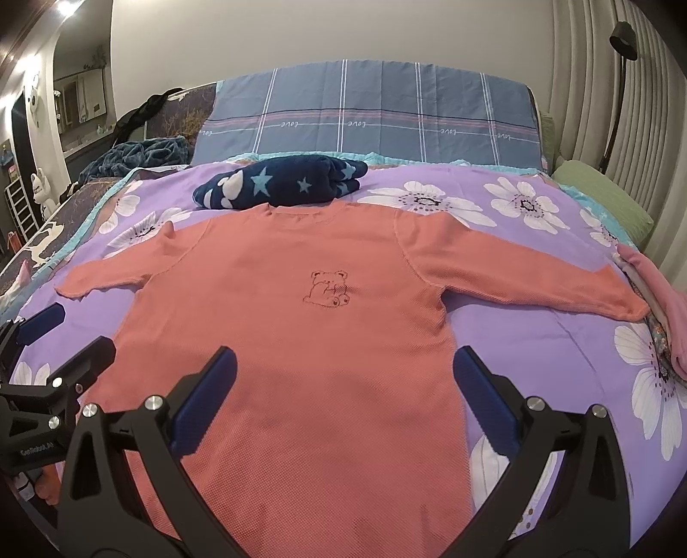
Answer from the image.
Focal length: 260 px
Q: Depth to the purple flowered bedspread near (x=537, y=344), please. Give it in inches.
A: It's 7.9in away.
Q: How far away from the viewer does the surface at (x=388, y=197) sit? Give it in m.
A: I'd estimate 0.441m.
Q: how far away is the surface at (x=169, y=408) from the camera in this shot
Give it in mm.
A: 62mm or so.
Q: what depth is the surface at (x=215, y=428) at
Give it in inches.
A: About 6.4in from the camera.
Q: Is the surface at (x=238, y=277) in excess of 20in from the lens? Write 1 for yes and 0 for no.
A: 0
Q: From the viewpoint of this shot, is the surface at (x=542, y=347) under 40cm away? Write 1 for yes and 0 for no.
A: 1
